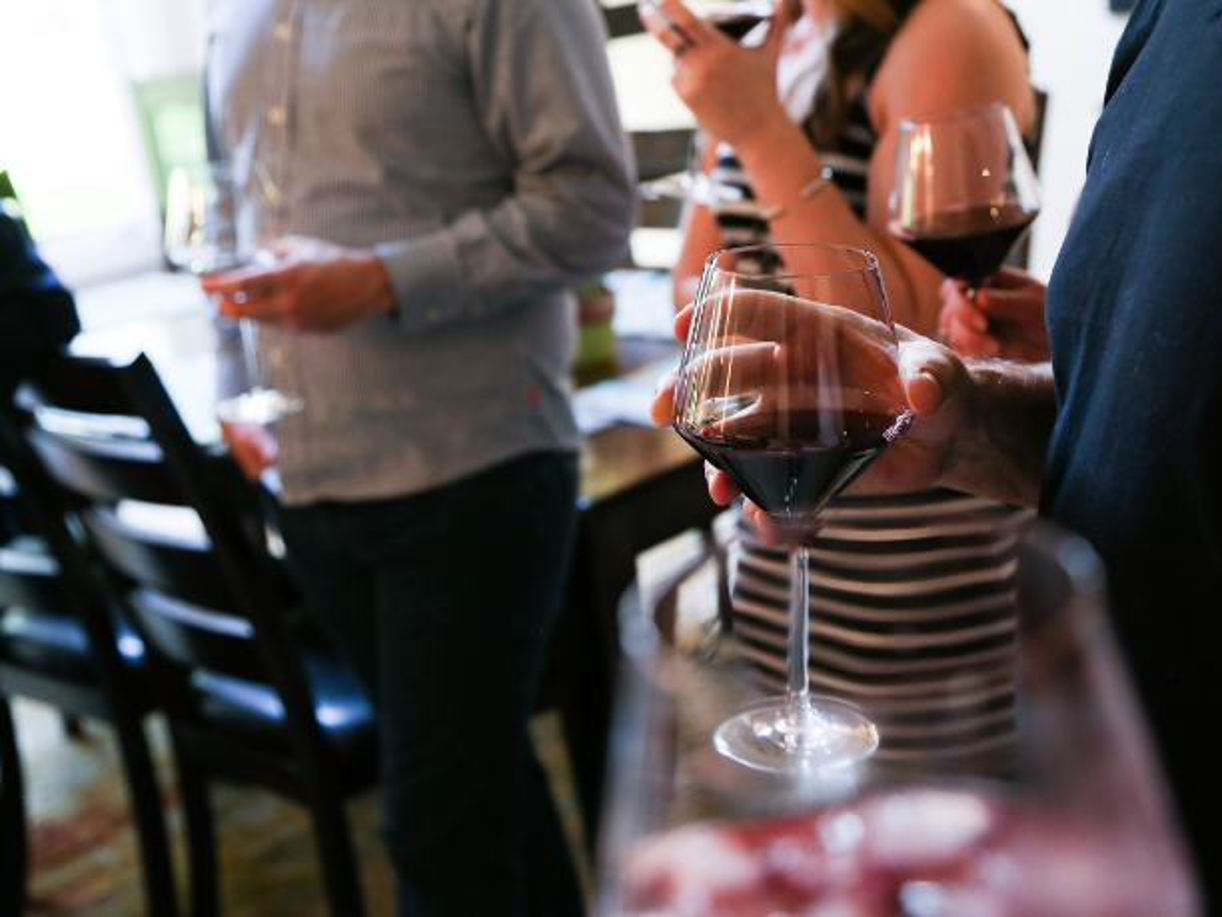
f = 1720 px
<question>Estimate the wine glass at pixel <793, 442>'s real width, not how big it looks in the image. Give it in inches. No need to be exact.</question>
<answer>My estimate is 4 inches.</answer>
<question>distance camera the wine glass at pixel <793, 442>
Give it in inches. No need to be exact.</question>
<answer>Depth: 32 inches.</answer>
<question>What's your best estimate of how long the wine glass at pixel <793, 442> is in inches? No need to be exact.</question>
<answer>That's around 10 inches.</answer>
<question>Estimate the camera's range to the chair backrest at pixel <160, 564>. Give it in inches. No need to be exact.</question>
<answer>Estimated at 61 inches.</answer>
